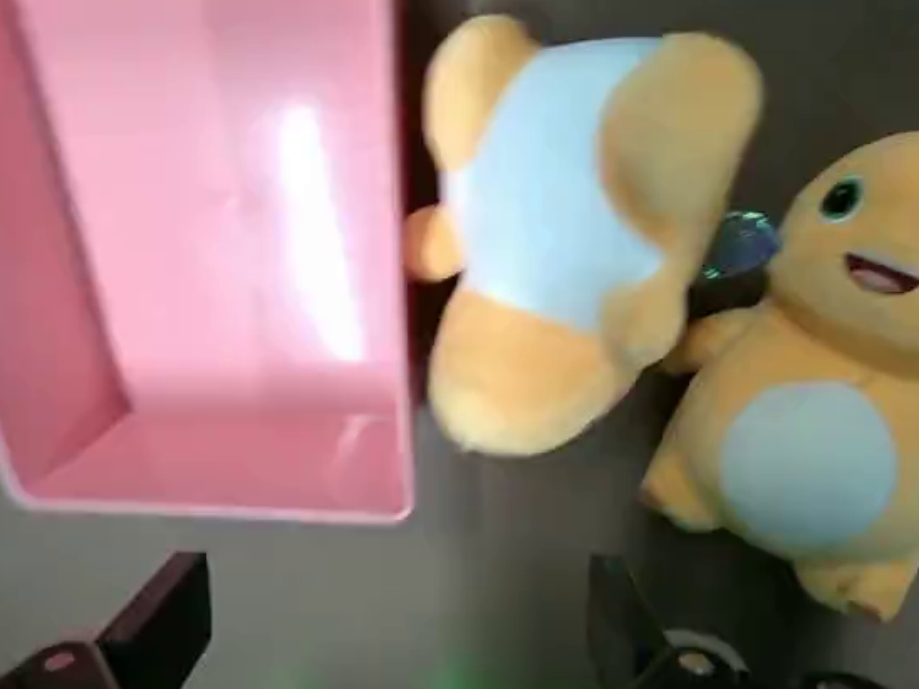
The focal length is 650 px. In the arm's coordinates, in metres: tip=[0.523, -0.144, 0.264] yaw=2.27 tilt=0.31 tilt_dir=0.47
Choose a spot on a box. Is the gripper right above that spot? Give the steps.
Box: at (202, 228)
Spot straight below the gripper: (452, 299)
Offset right in the image ≈ -0.160 m
Offset up in the image ≈ 0.018 m
Image right, in the arm's axes = (cos(yaw), sin(yaw)) = (cos(2.27), sin(2.27)) = (-0.644, 0.765)
Image up, in the arm's axes = (-sin(yaw), cos(yaw)) = (-0.765, -0.644)
Move = offset right · image right + offset up · image up = -0.160 · (-0.644, 0.765) + 0.018 · (-0.765, -0.644) = (0.089, -0.134) m
Target = tip + move = (0.523, -0.144) + (0.089, -0.134) = (0.612, -0.278) m
Length of the move = √(0.089² + (-0.134)²) = 0.161 m
Lined up (within 0.02 m)? 0.161 ≥ 0.02, so no
